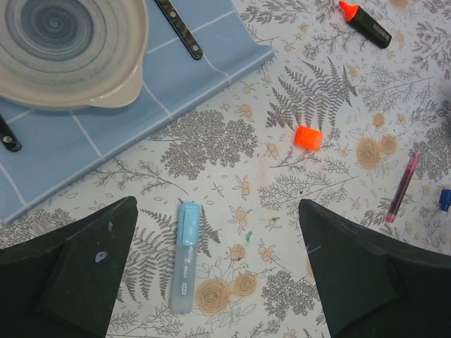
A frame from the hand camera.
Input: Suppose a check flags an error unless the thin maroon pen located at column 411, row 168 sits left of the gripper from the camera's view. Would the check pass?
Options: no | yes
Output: no
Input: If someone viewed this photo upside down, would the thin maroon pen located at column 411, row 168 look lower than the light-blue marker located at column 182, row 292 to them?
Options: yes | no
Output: yes
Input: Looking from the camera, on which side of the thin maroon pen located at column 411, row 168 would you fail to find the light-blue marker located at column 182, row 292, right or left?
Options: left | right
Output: right
